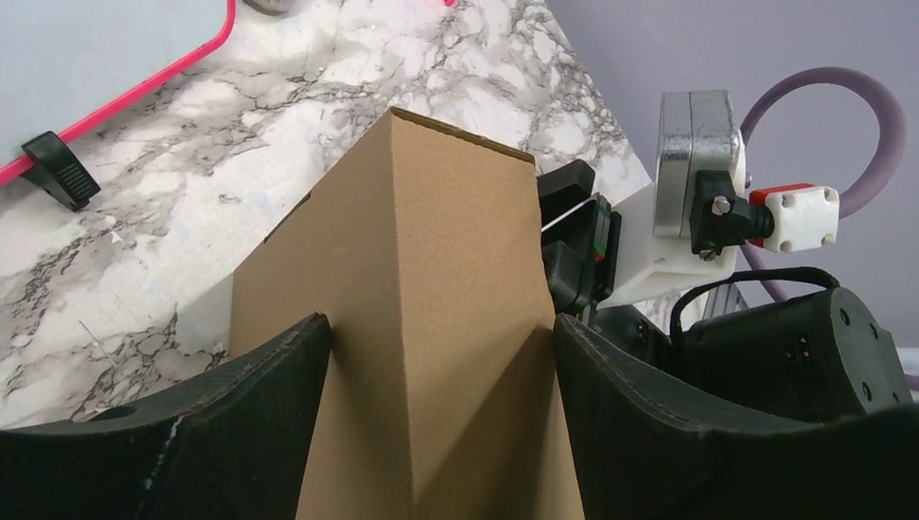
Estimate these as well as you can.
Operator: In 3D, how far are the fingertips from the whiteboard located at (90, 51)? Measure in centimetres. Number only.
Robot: 20.6
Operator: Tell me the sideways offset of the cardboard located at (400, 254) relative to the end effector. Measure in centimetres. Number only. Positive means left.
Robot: 0.9
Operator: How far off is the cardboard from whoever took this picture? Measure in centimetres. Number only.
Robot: 12.3
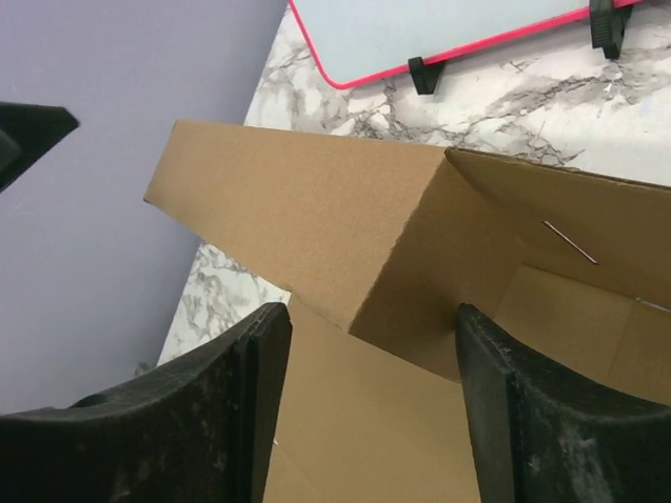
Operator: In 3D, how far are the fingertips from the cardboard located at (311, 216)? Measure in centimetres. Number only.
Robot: 3.9
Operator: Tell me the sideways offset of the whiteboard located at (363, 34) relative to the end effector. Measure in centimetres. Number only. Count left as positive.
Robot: 1.5
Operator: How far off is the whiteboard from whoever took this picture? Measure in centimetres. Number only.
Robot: 41.0
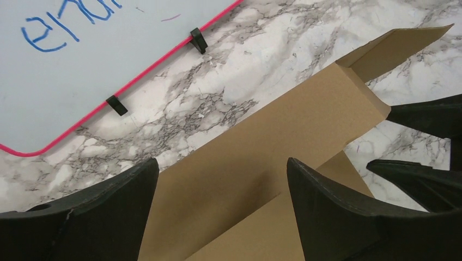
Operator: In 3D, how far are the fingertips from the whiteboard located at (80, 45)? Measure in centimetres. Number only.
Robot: 24.6
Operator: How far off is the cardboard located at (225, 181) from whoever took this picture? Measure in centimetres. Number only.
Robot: 16.7
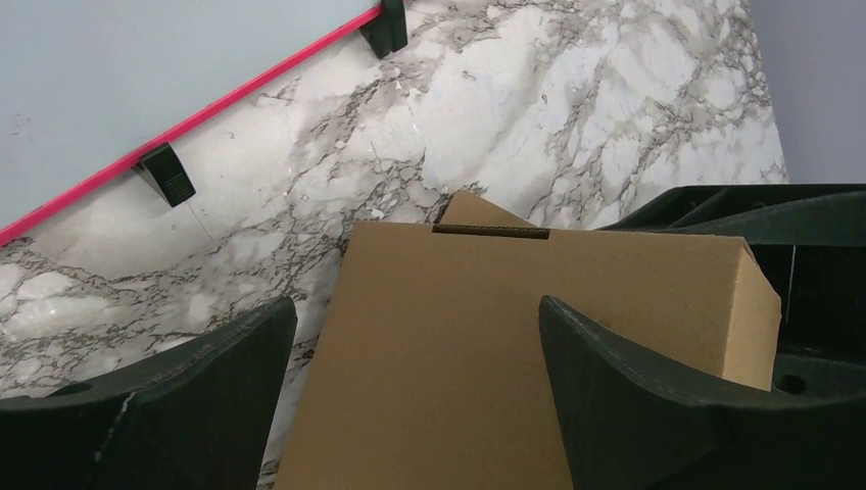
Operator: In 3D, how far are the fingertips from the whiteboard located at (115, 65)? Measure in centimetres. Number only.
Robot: 14.1
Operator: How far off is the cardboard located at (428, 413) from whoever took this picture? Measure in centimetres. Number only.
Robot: 16.9
